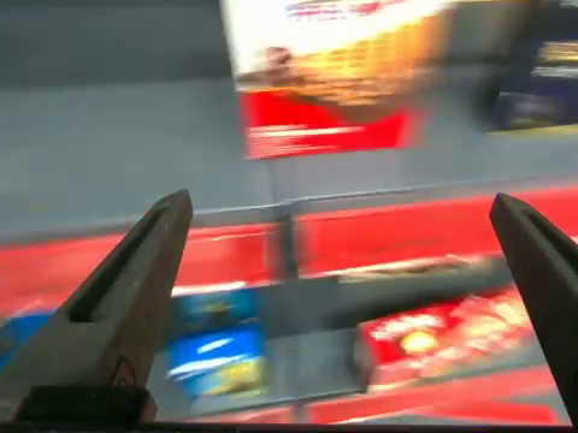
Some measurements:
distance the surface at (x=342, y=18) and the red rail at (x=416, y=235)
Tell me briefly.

Approximately 127mm.

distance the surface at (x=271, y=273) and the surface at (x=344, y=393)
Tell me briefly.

Approximately 384mm.

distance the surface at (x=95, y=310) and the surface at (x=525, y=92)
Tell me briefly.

Approximately 261mm.

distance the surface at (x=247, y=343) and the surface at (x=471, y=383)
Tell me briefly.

Approximately 334mm.

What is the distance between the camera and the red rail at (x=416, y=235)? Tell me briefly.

Maybe 233mm.

